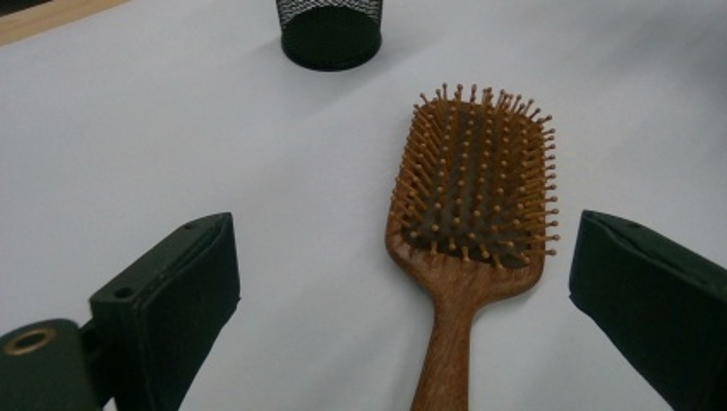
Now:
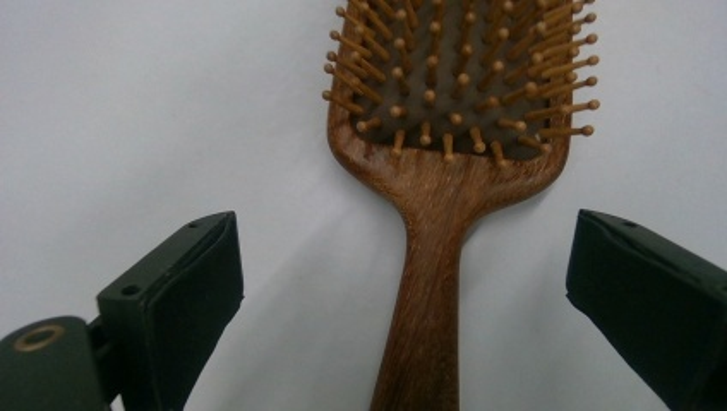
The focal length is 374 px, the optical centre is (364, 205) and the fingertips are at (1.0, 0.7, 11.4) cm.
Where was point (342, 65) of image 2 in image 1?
[399, 197]
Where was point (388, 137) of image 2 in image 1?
[426, 244]
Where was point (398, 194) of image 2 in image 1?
[430, 282]
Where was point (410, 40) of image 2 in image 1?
[444, 188]
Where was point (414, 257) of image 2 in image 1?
[439, 325]
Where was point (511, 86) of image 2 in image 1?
[505, 221]
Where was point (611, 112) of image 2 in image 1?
[567, 243]
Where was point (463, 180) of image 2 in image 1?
[474, 277]
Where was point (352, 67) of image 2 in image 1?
[405, 199]
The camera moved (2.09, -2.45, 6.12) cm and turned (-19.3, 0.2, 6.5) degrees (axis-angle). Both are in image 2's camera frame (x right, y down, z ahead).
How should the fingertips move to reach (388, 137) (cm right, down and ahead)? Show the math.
Same point in image 1: (426, 244)
Lens distortion: small
Corrected for the turn = (426, 244) rotated by (19.3, -0.2, -6.5) degrees = (423, 109)
Parallax in x = 423 − 388 = 35 px
Pixels from centre = 423 − 364 = 59 px
Depth = (focal length × move right − pixels from centre × move ahead) / parallax = (374 × 2.09 − 59 × 6.12) / 35 = (781.66 − 361.08) / 35 = 420.58 / 35 = 12.0 cm
Right of the camera = (x − centre x) × depth / focal length = (388 − 364) × 12.0 / 374 = 0.8 cm
Down from the camera = (y − centre y) × depth / focal length = (137 − 205) × 12.0 / 374 = -2.2 cm
Offset = (right, down, depth) − fingertips = (0.8, -2.2, 12.0) − (1.0, 0.7, 11.4) = (-0.2, -2.9, 0.6) cm
Would closing now pinch that exact spot? no
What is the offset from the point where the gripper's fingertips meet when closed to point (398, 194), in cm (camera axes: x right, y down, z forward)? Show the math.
Same point in image 1: (430, 282)
Lens distortion: small
Corrected for the turn = (430, 282) rotated by (19.3, -0.2, -6.5) degrees = (429, 147)
Parallax in y = 147 − 194 = -47 px
Pixels from centre = 147 − 205 = -58 px
Depth = (focal length × move down − pixels from centre × move ahead) / parallax = (374 × (-2.45) − (-58) × 6.12) / (-47) = (-916.3 − (-354.96)) / (-47) = -561.34 / (-47) = 11.9 cm
Right of the camera = (x − centre x) × depth / focal length = (398 − 364) × 11.9 / 374 = 1.1 cm
Down from the camera = (y − centre y) × depth / focal length = (194 − 205) × 11.9 / 374 = -0.4 cm
Offset = (right, down, depth) − fingertips = (1.1, -0.4, 11.9) − (1.0, 0.7, 11.4) = (0.1, -1.1, 0.5) cm
Would closing now pinch that exact spot? maybe
